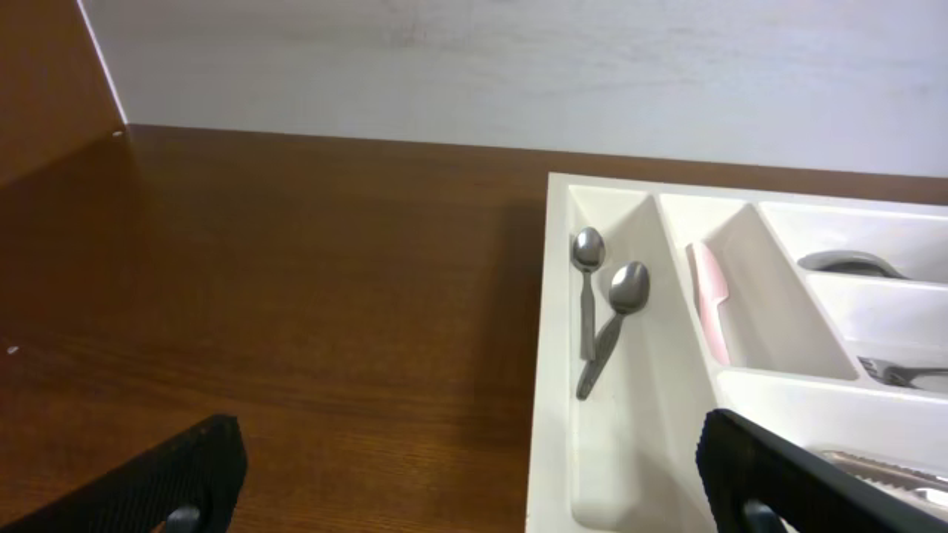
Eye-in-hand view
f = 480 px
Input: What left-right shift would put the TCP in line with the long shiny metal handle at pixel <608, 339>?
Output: Measured sideways from the fingers, the position of the long shiny metal handle at pixel <608, 339> is 9.4 cm right.
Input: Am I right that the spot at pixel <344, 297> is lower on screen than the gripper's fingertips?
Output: No.
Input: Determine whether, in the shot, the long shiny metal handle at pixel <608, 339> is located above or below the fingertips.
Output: The long shiny metal handle at pixel <608, 339> appears above the fingertips in the shot.
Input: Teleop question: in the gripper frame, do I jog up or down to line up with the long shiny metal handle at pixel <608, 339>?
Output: In the gripper's own frame, pointing straight at the long shiny metal handle at pixel <608, 339> requires the gripper to move down.
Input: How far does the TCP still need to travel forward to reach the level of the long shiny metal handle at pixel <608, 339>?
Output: Counting only the direction the gripper points, the long shiny metal handle at pixel <608, 339> is ahead of the jaw tips by 21.2 cm.
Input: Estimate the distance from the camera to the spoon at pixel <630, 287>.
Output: The spoon at pixel <630, 287> has a depth from the camera of 36.0 cm.
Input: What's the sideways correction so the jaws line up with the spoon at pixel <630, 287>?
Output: Measured sideways from the fingers, the position of the spoon at pixel <630, 287> is 11.6 cm right.
